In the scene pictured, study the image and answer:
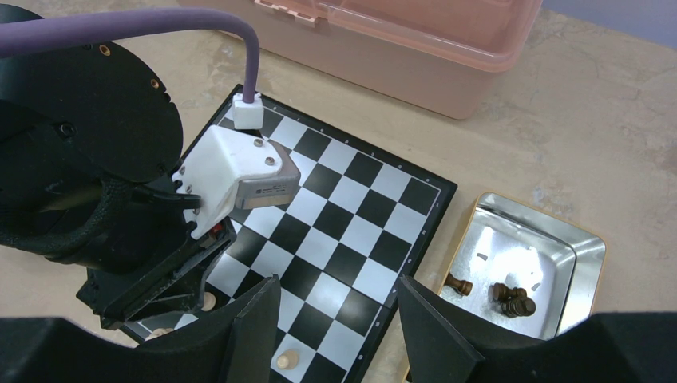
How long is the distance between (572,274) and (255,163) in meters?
0.302

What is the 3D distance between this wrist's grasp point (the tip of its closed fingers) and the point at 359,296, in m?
0.186

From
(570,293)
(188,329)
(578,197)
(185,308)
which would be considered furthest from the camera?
(578,197)

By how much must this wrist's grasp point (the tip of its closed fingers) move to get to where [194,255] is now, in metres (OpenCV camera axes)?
(-0.096, 0.003, 0.080)

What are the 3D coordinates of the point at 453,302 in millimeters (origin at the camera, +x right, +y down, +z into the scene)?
(103, 101, 327)

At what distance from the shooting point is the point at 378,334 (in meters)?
0.310

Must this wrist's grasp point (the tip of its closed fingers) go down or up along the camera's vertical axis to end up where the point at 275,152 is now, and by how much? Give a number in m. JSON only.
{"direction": "up", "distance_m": 0.064}

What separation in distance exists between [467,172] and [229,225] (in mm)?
258

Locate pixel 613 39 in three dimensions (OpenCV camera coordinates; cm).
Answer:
(33.2, -19.3, 42.2)

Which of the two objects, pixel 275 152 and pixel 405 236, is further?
pixel 405 236

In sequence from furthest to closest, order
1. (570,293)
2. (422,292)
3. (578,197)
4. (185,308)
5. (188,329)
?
1. (578,197)
2. (570,293)
3. (185,308)
4. (422,292)
5. (188,329)

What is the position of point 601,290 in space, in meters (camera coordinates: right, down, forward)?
(0.244, 0.090, 0.326)

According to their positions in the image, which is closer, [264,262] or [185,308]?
[185,308]

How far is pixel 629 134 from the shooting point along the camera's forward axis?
0.377 meters

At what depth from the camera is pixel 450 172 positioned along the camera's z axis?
37.6 cm

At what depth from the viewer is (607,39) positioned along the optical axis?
423 millimetres

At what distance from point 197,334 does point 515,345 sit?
66 millimetres

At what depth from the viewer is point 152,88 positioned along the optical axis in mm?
147

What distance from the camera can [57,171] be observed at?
0.118 m

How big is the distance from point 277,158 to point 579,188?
32.2 cm

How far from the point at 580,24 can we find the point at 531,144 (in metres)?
0.191

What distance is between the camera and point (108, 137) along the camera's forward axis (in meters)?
0.123

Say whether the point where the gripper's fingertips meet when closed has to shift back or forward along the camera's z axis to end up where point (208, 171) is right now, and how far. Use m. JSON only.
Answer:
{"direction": "forward", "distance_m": 0.067}

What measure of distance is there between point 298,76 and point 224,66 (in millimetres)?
101

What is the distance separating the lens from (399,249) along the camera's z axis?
335 mm

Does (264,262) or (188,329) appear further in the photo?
(264,262)

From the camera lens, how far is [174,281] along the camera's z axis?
23.0 centimetres
